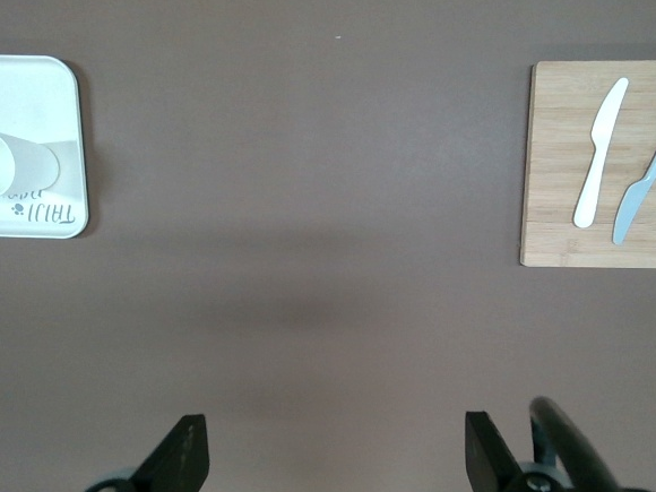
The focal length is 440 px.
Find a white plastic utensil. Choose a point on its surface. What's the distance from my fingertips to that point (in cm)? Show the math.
Where the fingertips would meet: at (335, 419), depth ≈ 16.4 cm
White plastic utensil: at (604, 122), depth ≈ 50.4 cm
Forward = object depth - fingertip depth = 50.4 - 16.4 = 34.0 cm
Right of the fingertips ≈ 28.9 cm
Down from the fingertips ≈ -21.9 cm
Straight-line distance = sqrt(forward^2 + right^2 + down^2) = sqrt(34.0^2 + 28.9^2 + (-21.9)^2) = 49.7 cm
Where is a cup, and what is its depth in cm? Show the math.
Location: (28, 164)
Opposite edges: (29, 141), (29, 191)
Apparent size = 191 - 141 = 50 px
True size ≈ 5.9 cm
Depth = focal length * true size / apparent size = 440 * 5.9 / 50 = 51.9 cm
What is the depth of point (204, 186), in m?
0.549
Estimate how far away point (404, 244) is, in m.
0.551
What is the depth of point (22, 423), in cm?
61.9
